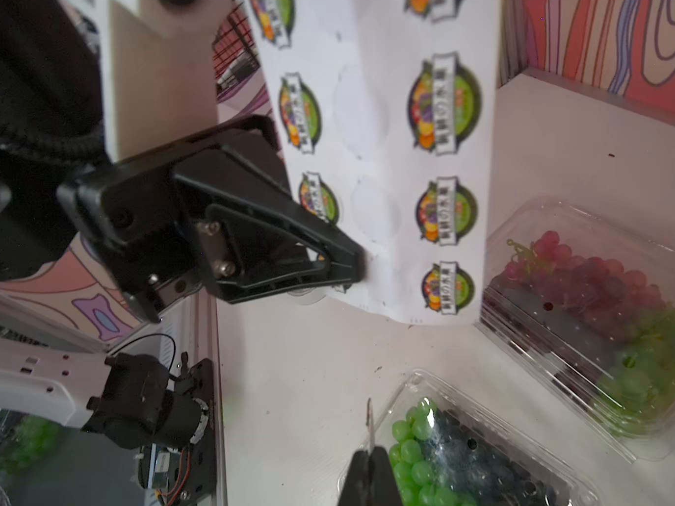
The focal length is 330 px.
<question>How broad is the small sticker located at [446, 211] in metres?</question>
<answer>The width across the small sticker located at [446, 211] works out to 0.020 m.</answer>
<question>How far is the small sticker located at [446, 211] from where the picture was taken in metres?</question>
<answer>The small sticker located at [446, 211] appears at a camera distance of 0.113 m.</answer>
